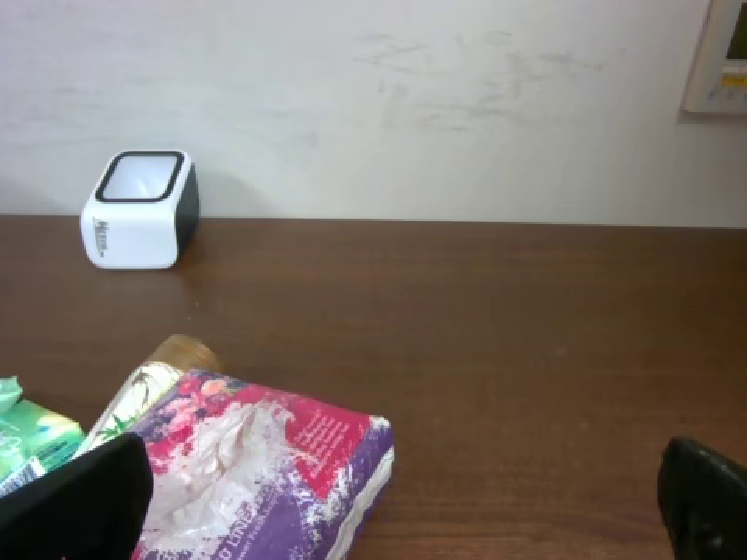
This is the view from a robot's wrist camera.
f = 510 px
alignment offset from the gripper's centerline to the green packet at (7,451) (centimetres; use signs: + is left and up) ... (20.9, -12.3)
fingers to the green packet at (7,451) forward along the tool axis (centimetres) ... 13.0
